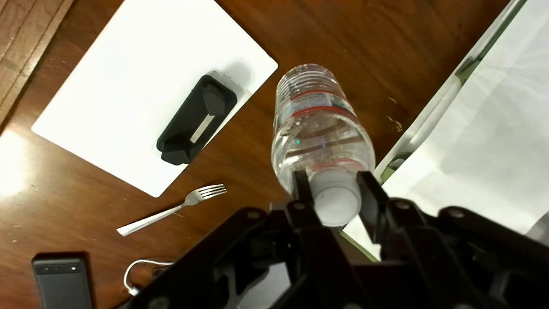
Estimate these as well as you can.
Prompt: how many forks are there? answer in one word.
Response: one

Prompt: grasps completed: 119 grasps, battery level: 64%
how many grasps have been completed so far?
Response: 119 grasps have been completed so far.

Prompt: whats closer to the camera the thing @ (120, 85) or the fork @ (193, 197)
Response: thing @ (120, 85)

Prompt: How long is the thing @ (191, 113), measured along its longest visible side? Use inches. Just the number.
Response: 5.9

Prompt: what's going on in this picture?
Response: a black gripper is at a clear plastic bottle with a white cap, above a brown wooden surface with a fork, a white sheet and a black object on it.

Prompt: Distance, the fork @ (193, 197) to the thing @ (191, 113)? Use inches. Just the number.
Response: 6.4

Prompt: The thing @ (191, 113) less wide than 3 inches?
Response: yes

